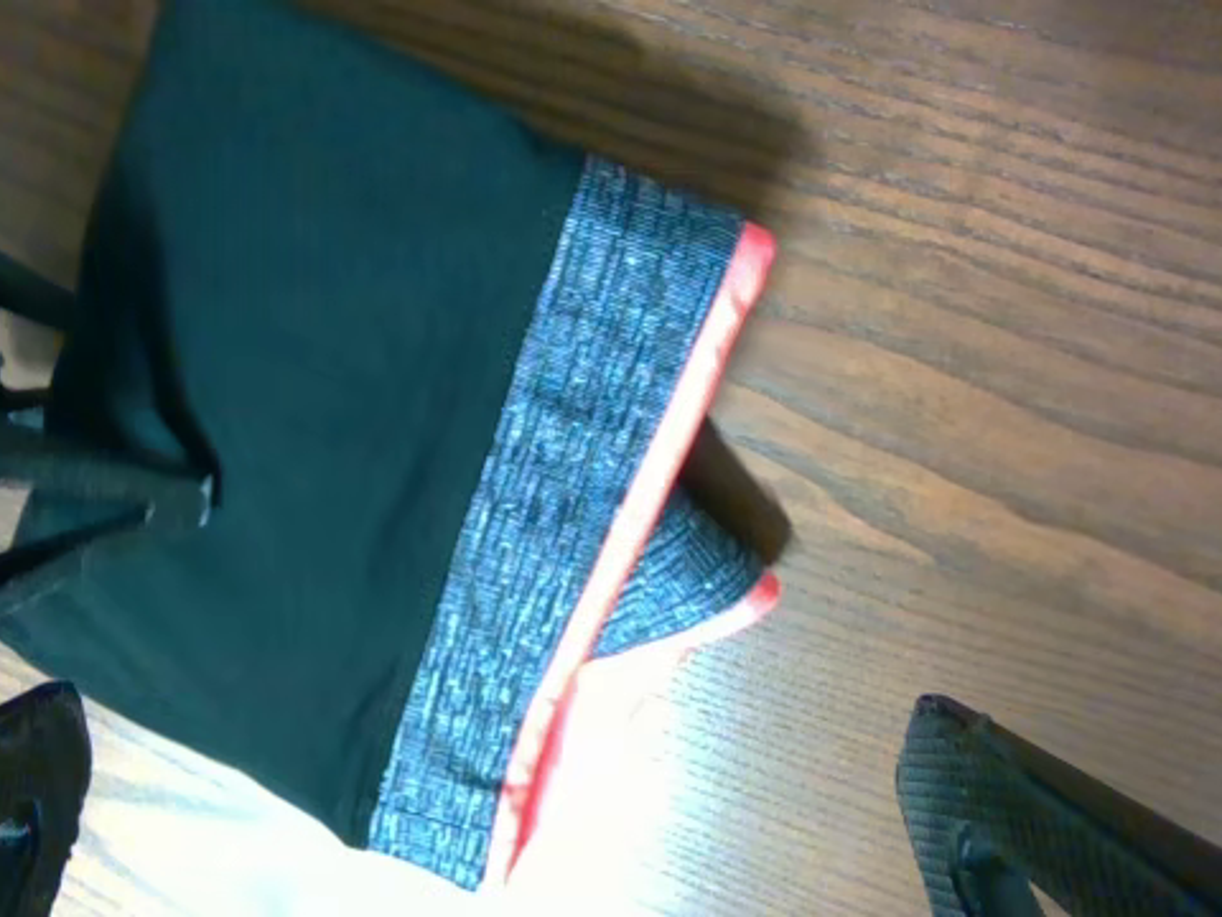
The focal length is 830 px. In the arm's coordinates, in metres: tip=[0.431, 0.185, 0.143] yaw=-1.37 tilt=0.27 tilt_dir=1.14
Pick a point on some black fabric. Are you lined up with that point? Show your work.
Black fabric: pixel (334, 202)
Where the gripper would land: (599, 473)
Gap right in the image ≈ -0.071 m
Gap up in the image ≈ 0.064 m
Image right, in the arm's axes = (cos(yaw), sin(yaw)) = (cos(-1.37), sin(-1.37)) = (0.199, -0.980)
Image up, in the arm's axes = (-sin(yaw), cos(yaw)) = (0.980, 0.199)
Move = gap right × image right + gap up × image up = -0.071 × (0.199, -0.980) + 0.064 × (0.980, 0.199) = (0.049, 0.082) m
Target = tip + move = (0.431, 0.185) + (0.049, 0.082) = (0.480, 0.267) m
Distance to move = √(0.049² + 0.082²) = 0.096 m
Lined up (within 0.02 m)? 0.096 ≥ 0.02, so no
